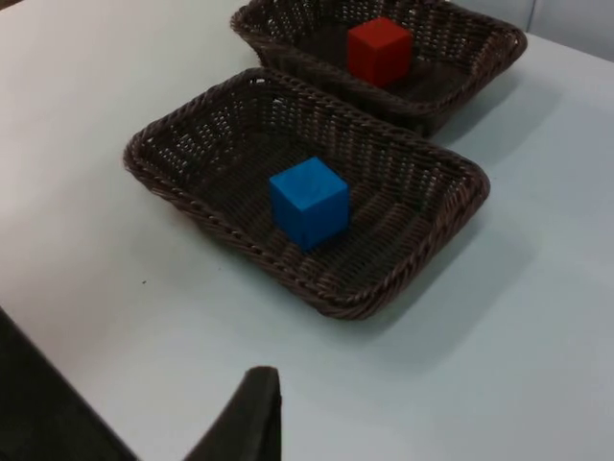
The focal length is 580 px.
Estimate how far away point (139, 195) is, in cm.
58.1
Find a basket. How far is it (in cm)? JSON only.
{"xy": [209, 157], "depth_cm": 58.6}
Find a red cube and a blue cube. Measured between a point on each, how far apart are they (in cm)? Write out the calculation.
Red cube: pixel (378, 43), depth ~ 61.5 cm
Blue cube: pixel (310, 197), depth ~ 47.6 cm
Offset in the image plane ~ 18.7 cm
Depth offset = 61.5 - 47.6 = 13.9 cm
Total distance = sqrt(offset in the image plane**2 + depth offset**2) = sqrt(18.7**2 + 13.9**2) = 23.3 cm
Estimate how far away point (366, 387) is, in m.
0.429
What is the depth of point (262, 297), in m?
0.489
